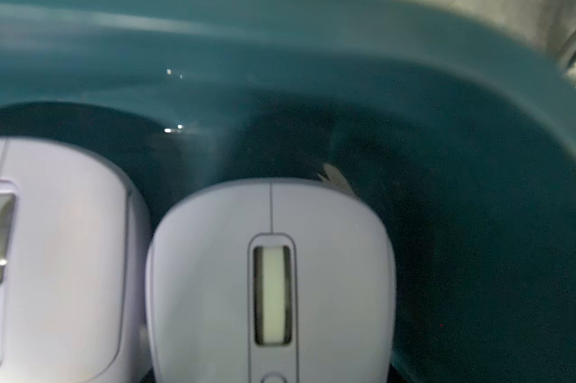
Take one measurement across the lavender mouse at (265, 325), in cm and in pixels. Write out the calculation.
Actual size ≈ 5.6 cm
Opposite edges: (148, 325), (393, 325)
Apparent size = 393 - 148 = 245 px
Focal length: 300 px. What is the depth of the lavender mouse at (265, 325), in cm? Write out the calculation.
Distance = focal length × actual size / apparent size = 300 × 5.6 / 245 = 6.9 cm
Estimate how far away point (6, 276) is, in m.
0.064
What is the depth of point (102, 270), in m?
0.069
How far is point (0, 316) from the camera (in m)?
0.063
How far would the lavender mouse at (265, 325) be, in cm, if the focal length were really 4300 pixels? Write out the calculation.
Distance = focal length × actual size / apparent size = 4300 × 5.6 / 245 = 98.3 cm
